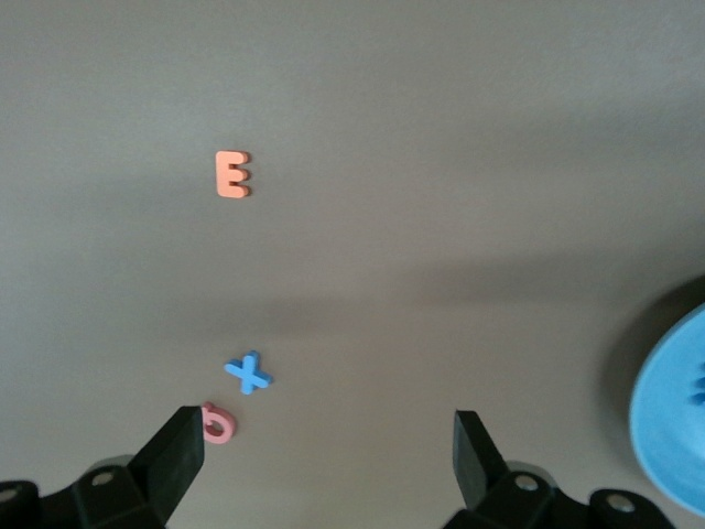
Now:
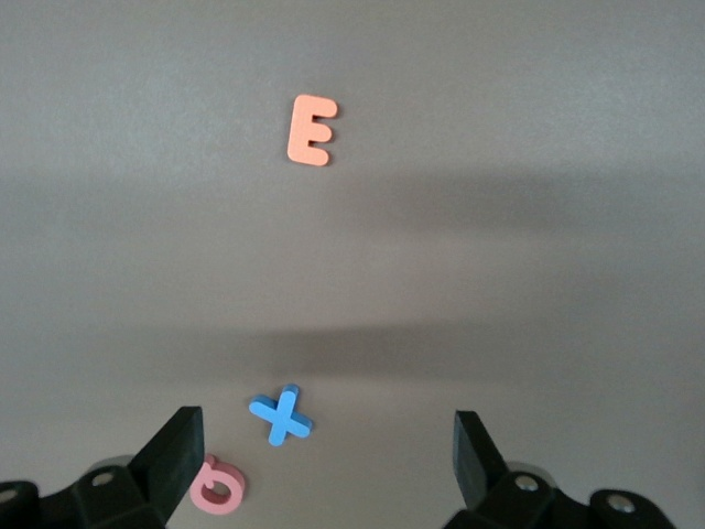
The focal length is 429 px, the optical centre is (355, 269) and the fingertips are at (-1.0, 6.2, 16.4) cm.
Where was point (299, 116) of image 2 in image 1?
[219, 166]
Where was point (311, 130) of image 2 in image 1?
[230, 174]
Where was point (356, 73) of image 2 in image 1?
[257, 130]
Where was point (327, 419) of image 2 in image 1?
[284, 374]
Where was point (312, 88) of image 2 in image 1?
[228, 143]
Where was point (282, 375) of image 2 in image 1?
[244, 343]
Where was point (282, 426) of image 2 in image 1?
[249, 381]
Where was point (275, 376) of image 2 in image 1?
[239, 344]
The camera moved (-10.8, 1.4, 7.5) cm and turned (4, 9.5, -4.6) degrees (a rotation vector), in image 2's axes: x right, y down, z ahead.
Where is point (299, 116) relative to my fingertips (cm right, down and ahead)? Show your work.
Match in image 1: (219, 166)
Lens distortion: small
Corrected for the turn = (219, 166) rotated by (-4, -9.5, 4.6) degrees = (147, 177)
Disparity in x = 147 - 299 = -152 px
Pixels from centre = 147 - 355 = -208 px
Depth = (focal length × move right - pixels from centre × move ahead) / disparity = (429 × (-10.8) - (-208) × 7.5) / (-152) = (-4633.2 - (-1560)) / (-152) = -3073.2 / (-152) = 20.2 cm
Right of the camera = (x - centre x) × depth / focal length = (299 - 355) × 20.2 / 429 = -2.6 cm
Down from the camera = (y - centre y) × depth / focal length = (116 - 269) × 20.2 / 429 = -7.2 cm
From the fingertips = (right, down, depth) - fingertips = (-2.6, -7.2, 20.2) - (-1.0, 6.2, 16.4) = (-1.6, -13.4, 3.8) cm
Would closing now pinch that exact spot? no
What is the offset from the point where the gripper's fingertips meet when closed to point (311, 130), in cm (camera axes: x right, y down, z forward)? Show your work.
Match in image 1: (230, 174)
Lens distortion: small
Corrected for the turn = (230, 174) rotated by (-4, -9.5, 4.6) degrees = (158, 187)
Disparity in x = 158 - 311 = -153 px
Pixels from centre = 158 - 355 = -197 px
Depth = (focal length × move right - pixels from centre × move ahead) / disparity = (429 × (-10.8) - (-197) × 7.5) / (-153) = (-4633.2 - (-1477.5)) / (-153) = -3155.7 / (-153) = 20.6 cm
Right of the camera = (x - centre x) × depth / focal length = (311 - 355) × 20.6 / 429 = -2.1 cm
Down from the camera = (y - centre y) × depth / focal length = (130 - 269) × 20.6 / 429 = -6.7 cm
From the fingertips = (right, down, depth) - fingertips = (-2.1, -6.7, 20.6) - (-1.0, 6.2, 16.4) = (-1.1, -12.9, 4.2) cm
Would closing now pinch that exact spot? no
